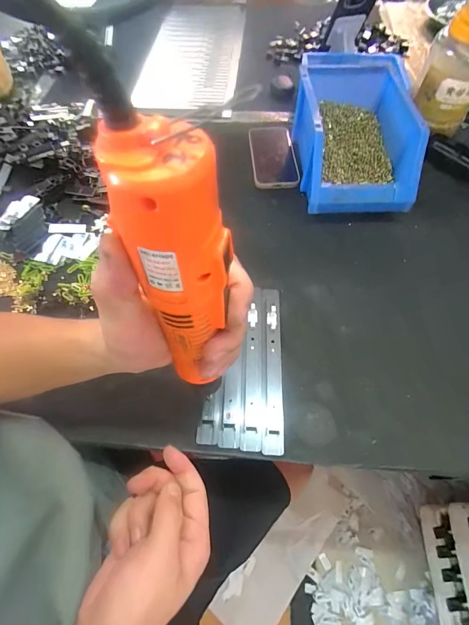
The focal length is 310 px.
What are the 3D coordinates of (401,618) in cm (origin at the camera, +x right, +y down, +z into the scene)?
(43.3, 79.2, 79.0)

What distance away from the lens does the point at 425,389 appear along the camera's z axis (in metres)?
0.368

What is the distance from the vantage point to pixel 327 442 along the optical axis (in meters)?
0.336

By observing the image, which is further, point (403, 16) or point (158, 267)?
point (403, 16)

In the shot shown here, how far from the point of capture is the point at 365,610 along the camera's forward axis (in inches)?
31.35

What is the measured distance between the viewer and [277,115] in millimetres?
632

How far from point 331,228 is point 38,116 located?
1.902 feet

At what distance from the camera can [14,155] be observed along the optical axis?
51.4 cm

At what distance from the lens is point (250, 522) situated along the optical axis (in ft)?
1.582

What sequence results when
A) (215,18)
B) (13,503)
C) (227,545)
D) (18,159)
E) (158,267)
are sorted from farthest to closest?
1. (215,18)
2. (18,159)
3. (227,545)
4. (13,503)
5. (158,267)

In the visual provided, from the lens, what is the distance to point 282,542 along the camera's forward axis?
0.859 meters

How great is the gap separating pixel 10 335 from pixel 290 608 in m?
1.005

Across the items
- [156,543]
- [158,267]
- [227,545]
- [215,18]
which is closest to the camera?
[158,267]

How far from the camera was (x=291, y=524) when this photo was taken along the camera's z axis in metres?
0.866

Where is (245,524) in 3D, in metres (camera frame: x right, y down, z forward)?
(0.017, 0.334, 0.479)

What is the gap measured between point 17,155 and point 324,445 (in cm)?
64.8

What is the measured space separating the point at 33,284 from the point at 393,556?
1094mm

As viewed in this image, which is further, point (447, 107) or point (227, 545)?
point (447, 107)

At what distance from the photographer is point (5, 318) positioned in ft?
0.925

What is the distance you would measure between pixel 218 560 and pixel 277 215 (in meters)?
0.535

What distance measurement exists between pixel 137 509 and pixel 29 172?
54.4 cm

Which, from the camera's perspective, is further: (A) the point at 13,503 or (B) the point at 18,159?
(B) the point at 18,159

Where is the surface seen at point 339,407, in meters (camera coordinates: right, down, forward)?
(0.122, 0.111, 0.356)
